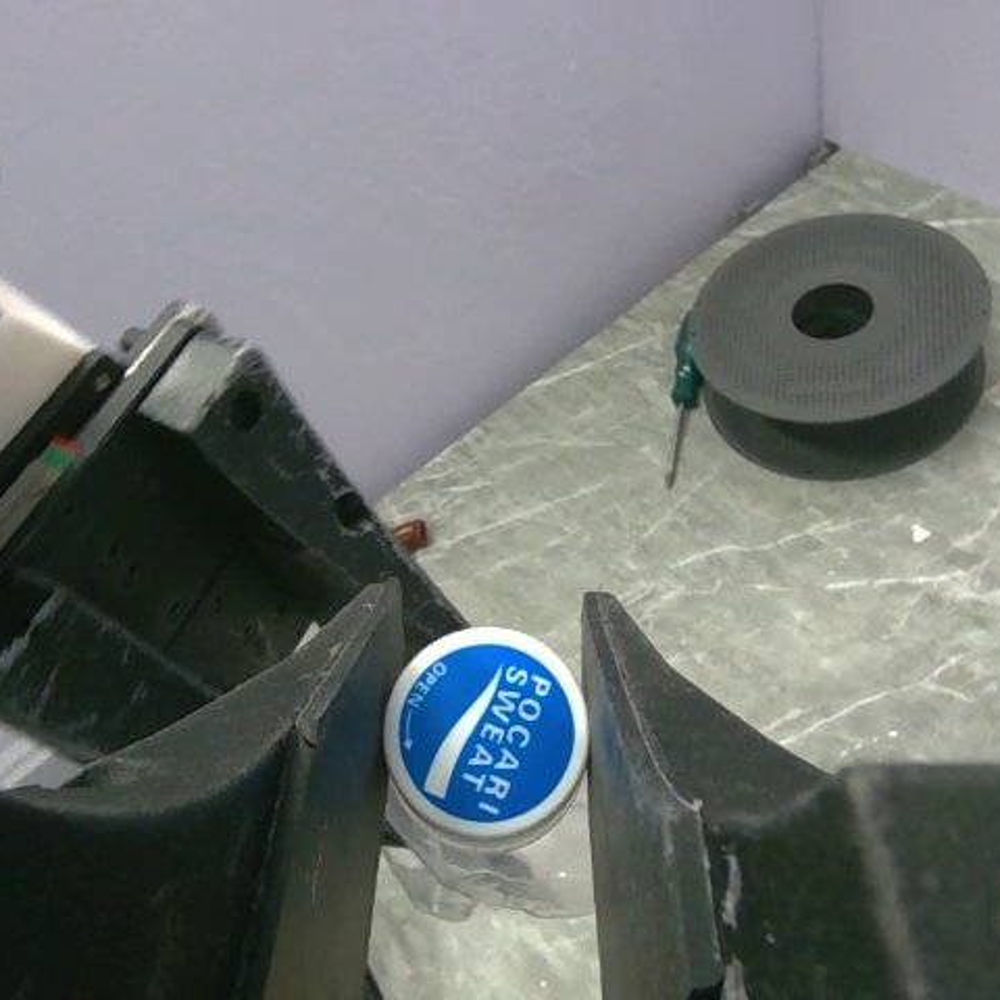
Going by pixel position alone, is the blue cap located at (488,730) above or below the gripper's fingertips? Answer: Below
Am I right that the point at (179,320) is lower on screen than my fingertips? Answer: No
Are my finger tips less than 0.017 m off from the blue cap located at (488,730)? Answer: No
